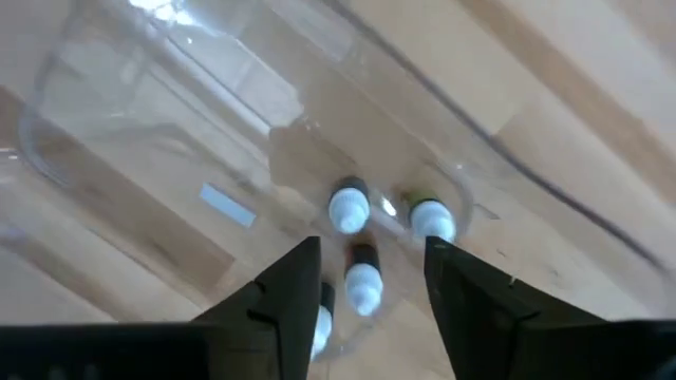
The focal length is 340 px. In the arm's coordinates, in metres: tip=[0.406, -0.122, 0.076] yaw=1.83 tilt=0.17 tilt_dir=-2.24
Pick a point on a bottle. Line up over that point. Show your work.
Bottle: pixel (349, 204)
Where the gripper would land: (378, 191)
Error right in the image ~ -0.013 m
Error up in the image ~ 0.003 m
Image right, in the arm's axes = (cos(yaw), sin(yaw)) = (cos(1.83), sin(1.83)) = (-0.256, 0.967)
Image up, in the arm's axes = (-sin(yaw), cos(yaw)) = (-0.967, -0.256)
Move = error right * image right + error up * image up = -0.013 * (-0.256, 0.967) + 0.003 * (-0.967, -0.256) = (0.000, -0.013) m
Target = tip + move = (0.406, -0.122) + (0.000, -0.013) = (0.406, -0.135) m
Distance to move = sqrt(0.000**2 + (-0.013)**2) = 0.013 m
Lined up before moving (within 0.02 m)? 0.013 < 0.02, so yes
